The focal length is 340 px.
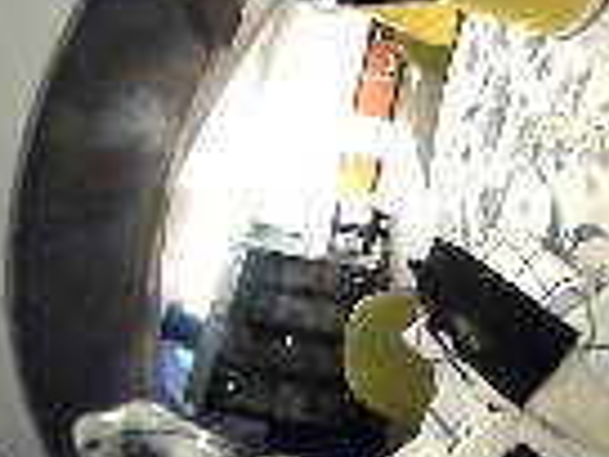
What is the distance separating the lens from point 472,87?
0.512 meters

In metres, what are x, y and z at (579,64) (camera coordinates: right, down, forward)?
(0.255, -0.139, 0.220)

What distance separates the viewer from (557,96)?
0.261m

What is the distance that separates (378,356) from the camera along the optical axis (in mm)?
1107

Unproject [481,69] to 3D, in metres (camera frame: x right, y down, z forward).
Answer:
(0.293, -0.257, 0.471)

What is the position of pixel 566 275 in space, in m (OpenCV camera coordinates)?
(0.188, 0.050, 0.213)

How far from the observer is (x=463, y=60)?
1.869 ft

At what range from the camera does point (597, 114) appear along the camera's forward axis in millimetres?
203

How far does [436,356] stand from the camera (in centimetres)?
32.5

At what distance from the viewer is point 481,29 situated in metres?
0.481

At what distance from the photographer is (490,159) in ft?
1.373

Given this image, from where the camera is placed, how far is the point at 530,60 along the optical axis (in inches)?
12.24
